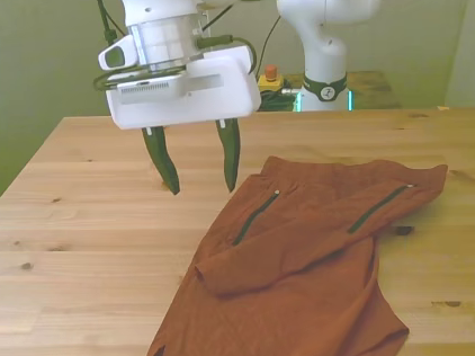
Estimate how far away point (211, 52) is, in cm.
52.7
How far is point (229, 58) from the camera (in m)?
0.511
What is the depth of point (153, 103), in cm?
55.9
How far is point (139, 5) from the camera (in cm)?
49.7
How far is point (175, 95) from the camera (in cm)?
54.7
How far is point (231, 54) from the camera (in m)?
0.510
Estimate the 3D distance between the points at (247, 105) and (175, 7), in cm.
13.6
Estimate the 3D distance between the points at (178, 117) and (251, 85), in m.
0.105
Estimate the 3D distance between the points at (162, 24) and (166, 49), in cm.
2.7
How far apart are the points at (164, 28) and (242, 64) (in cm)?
9.5
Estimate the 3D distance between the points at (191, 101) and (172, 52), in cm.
6.6
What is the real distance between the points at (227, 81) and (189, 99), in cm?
5.6
